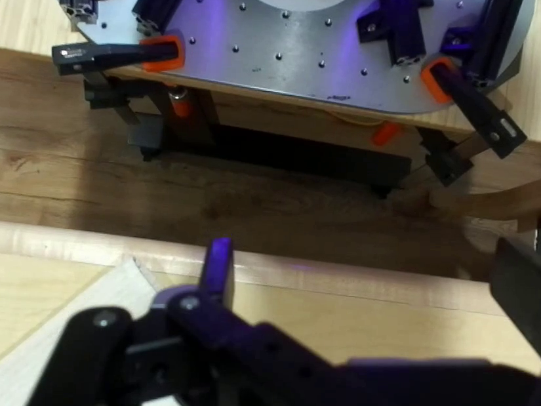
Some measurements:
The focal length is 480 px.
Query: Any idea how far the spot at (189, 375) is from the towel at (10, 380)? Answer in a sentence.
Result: The Euclidean distance from the spot at (189, 375) to the towel at (10, 380) measures 36.3 centimeters.
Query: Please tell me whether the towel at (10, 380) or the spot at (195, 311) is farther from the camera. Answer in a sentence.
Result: From the camera's viewpoint, the farther of the towel at (10, 380) and the spot at (195, 311) is the towel at (10, 380).
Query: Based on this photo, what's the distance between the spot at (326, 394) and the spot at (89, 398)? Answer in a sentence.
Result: Between the spot at (326, 394) and the spot at (89, 398), the distance is 4.1 centimeters.
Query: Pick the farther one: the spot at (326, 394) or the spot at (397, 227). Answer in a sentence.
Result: Of the two, the spot at (326, 394) and the spot at (397, 227), the farther is the spot at (397, 227).
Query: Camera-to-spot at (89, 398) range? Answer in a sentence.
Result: In this image, the depth of the spot at (89, 398) is roughly 8.4 centimeters.
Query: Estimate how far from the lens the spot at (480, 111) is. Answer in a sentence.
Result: The camera is separated from the spot at (480, 111) by 42.9 centimeters.
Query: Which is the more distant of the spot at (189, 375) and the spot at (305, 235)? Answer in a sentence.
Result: Ranking the spot at (189, 375) and the spot at (305, 235) by depth, the farther comes out as the spot at (305, 235).
